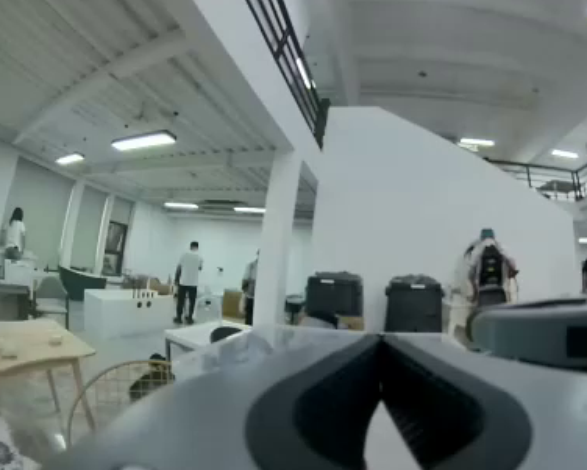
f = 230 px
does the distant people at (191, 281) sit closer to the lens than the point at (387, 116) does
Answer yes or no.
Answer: No
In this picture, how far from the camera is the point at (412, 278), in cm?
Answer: Its depth is about 220.7 cm.
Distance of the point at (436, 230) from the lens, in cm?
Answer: Roughly 271.8 cm.
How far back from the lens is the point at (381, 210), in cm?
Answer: Around 301.1 cm.
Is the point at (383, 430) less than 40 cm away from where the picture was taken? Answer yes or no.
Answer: No
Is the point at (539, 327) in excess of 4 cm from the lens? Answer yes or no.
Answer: Yes
